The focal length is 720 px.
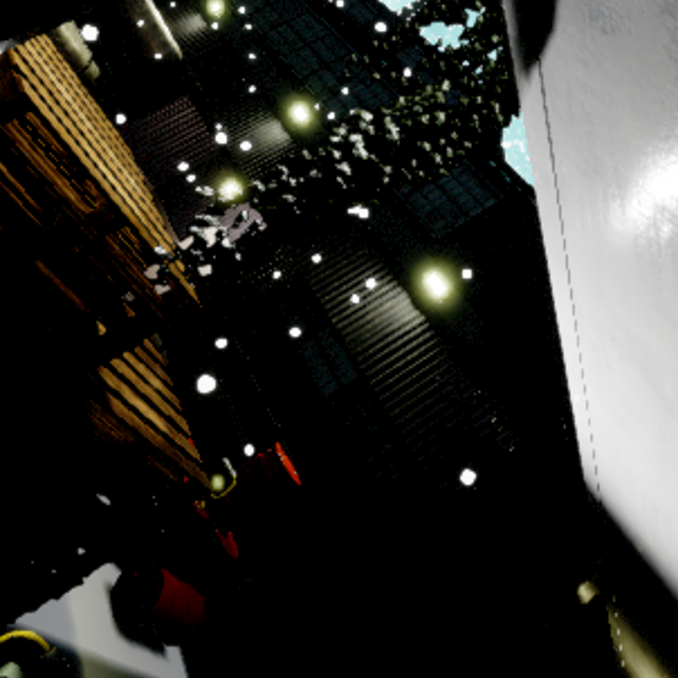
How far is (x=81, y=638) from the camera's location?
817cm

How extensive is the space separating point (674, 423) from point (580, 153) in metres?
2.15

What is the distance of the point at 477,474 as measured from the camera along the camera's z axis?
1015 centimetres

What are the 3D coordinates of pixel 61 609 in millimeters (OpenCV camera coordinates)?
(-2521, 2420, 8091)

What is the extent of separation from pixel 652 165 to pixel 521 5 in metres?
1.04

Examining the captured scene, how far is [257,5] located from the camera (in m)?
19.1

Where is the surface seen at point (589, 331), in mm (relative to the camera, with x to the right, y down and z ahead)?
(1900, -69, 5302)

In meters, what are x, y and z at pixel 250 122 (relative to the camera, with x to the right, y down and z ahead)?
(-1.95, -4.92, 16.01)

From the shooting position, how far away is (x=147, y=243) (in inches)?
178

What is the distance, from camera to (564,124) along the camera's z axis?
11.9 ft

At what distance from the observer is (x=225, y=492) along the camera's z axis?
32.7 feet

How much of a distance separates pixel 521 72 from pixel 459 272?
835 cm

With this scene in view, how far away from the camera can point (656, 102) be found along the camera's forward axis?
2719mm

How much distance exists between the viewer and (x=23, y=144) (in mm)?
3851

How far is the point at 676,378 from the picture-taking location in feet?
14.1

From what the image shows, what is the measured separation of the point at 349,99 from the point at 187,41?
5.85 metres
